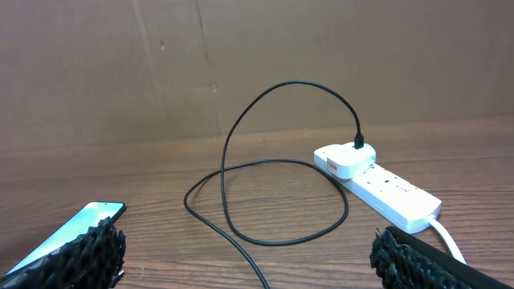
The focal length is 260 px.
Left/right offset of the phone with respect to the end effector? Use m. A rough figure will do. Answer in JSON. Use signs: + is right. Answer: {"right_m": -0.25}
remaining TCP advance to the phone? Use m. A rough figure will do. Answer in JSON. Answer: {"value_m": 0.26}
